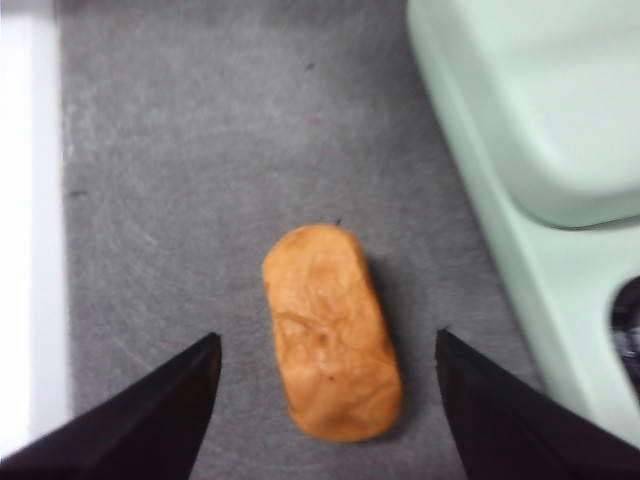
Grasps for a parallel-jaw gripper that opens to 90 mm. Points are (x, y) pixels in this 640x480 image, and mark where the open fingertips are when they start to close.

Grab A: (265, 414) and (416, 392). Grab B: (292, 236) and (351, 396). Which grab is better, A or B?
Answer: A

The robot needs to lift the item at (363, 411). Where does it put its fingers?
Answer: [[251, 353], [395, 315]]

